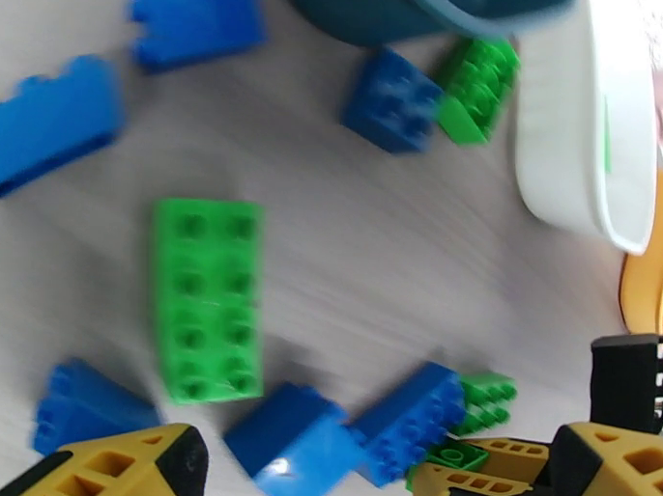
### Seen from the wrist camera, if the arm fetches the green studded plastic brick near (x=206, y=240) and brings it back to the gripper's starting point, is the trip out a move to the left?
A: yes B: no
A

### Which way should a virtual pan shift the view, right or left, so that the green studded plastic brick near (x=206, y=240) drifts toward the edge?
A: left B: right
B

